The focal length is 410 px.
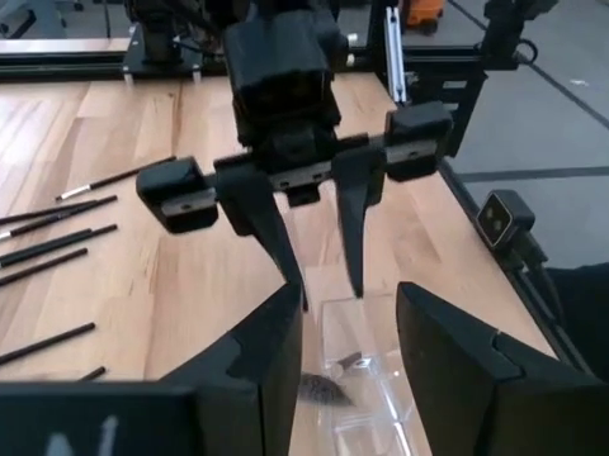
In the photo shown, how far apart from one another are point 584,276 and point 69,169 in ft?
2.306

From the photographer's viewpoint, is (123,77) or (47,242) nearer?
(47,242)

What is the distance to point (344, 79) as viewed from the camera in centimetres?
72.3

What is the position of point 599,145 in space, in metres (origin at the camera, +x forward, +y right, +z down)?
(2.300, 1.692, -0.477)

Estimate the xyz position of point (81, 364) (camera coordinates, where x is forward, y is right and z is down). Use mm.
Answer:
(325, -176, 108)

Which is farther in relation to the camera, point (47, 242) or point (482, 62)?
point (482, 62)

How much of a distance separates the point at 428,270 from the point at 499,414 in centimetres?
36.4

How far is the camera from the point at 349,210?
0.749 feet

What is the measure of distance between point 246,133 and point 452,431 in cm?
20.3

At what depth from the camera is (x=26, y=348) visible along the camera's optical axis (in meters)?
0.329

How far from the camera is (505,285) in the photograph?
1.307ft

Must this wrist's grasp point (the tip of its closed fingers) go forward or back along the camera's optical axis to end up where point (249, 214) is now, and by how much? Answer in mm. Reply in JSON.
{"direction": "forward", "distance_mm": 118}

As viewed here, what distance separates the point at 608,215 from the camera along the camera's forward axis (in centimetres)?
182.6

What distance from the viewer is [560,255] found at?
64.03 inches

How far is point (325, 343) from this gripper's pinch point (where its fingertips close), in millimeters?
249

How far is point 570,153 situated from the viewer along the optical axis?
221.4 centimetres

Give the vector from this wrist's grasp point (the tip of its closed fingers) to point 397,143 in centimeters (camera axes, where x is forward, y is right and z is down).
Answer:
(13.3, 4.3, -7.0)

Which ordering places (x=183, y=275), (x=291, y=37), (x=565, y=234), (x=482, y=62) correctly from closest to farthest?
(x=291, y=37)
(x=183, y=275)
(x=482, y=62)
(x=565, y=234)

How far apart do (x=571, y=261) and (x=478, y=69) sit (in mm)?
1196

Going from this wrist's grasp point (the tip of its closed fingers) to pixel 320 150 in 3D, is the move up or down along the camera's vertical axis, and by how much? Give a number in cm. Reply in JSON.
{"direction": "up", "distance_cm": 6.7}

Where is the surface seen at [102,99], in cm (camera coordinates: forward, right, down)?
(63.7, -31.1, -19.8)

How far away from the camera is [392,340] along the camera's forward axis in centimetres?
35.1

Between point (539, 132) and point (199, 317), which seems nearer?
point (199, 317)

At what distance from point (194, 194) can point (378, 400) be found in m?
0.206

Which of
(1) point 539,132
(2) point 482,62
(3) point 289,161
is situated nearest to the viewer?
(3) point 289,161

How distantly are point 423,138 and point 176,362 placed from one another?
0.824 feet

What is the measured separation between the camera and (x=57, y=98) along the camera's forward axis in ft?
2.083
